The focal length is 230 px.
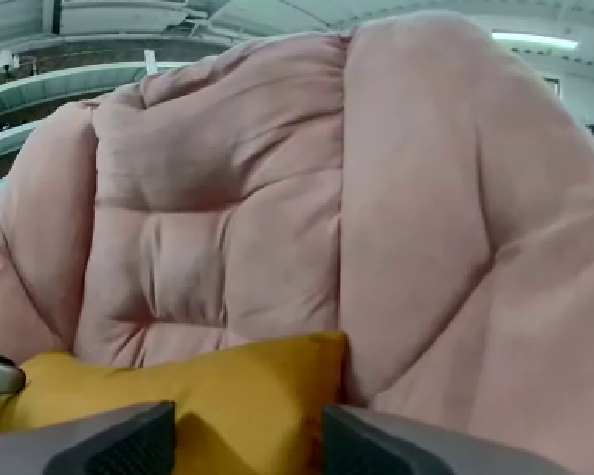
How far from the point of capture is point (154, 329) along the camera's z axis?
239mm

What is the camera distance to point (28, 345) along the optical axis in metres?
0.155

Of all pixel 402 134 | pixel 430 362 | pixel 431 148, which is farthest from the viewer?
pixel 402 134

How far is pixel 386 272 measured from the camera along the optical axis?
0.155m

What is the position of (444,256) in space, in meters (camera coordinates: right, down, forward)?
(0.083, 0.008, 0.128)

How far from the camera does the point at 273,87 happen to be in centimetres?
23.8

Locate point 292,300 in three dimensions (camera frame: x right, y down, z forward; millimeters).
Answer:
(-3, 54, 200)

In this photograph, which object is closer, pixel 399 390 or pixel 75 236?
pixel 399 390

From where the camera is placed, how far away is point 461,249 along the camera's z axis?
4.78 inches

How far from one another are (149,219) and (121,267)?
2.85 inches

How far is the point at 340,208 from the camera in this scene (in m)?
0.225

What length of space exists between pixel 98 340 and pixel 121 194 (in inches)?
7.82

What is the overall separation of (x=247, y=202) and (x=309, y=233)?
80mm

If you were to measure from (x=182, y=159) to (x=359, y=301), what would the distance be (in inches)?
9.21

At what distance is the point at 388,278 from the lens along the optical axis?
0.154 m

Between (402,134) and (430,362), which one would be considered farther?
(402,134)

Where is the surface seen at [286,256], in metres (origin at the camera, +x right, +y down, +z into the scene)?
(-0.009, 0.017, 0.215)

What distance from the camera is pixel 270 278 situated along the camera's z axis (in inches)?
8.38

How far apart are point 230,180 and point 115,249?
17.2cm

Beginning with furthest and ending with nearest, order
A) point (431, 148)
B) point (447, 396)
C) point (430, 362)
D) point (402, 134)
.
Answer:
point (402, 134)
point (431, 148)
point (430, 362)
point (447, 396)

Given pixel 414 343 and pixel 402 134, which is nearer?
pixel 414 343

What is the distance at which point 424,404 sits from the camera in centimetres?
11.2

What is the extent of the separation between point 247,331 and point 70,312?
26.1cm
